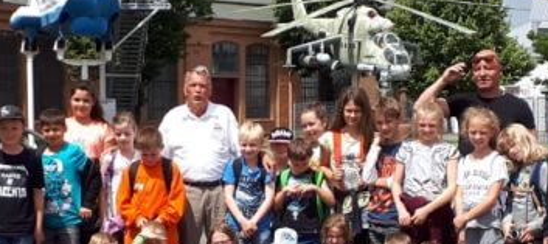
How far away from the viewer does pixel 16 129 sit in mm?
8442

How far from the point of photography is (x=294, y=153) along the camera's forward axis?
8537 mm

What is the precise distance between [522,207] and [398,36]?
4051cm

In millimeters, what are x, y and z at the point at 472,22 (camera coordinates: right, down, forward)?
(8247, -4120, 51632)

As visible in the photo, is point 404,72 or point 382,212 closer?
point 382,212

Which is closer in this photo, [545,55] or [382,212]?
[382,212]

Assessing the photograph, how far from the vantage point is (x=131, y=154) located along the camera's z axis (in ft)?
29.1

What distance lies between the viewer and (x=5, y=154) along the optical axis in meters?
8.43

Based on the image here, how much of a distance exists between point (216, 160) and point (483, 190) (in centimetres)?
210

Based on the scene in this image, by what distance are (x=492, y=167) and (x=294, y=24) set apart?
4042cm

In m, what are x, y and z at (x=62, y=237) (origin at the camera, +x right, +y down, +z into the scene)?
(-1.47, 0.80, 8.61)

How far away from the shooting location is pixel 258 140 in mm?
8781

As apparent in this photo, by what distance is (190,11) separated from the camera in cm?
4822

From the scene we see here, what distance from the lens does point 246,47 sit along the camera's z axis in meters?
54.6

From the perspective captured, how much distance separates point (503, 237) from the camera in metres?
7.87

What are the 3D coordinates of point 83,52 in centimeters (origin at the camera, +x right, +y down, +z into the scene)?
(-662, -242, 4303)

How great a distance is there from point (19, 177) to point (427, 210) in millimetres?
2738

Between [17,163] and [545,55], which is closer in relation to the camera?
[17,163]

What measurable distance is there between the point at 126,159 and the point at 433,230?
2.26m

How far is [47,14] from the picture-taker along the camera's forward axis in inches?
925

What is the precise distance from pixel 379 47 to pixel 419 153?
35.2 m
